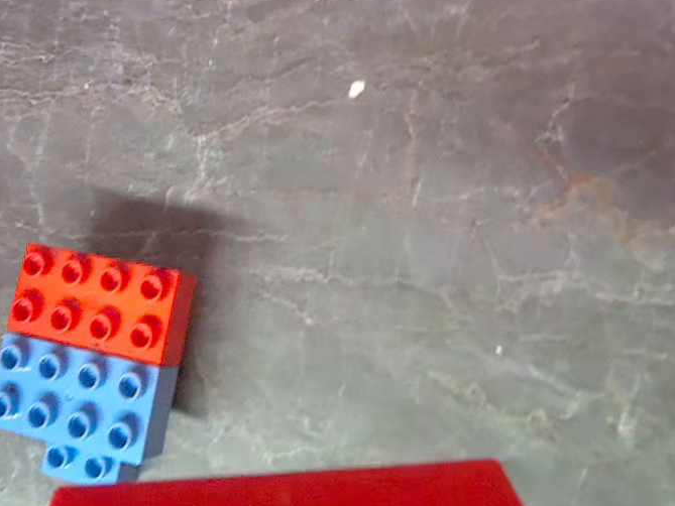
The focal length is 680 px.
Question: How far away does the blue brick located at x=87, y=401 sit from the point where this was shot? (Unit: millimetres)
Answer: 242 millimeters

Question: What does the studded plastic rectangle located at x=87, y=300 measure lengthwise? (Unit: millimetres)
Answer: 66 millimeters

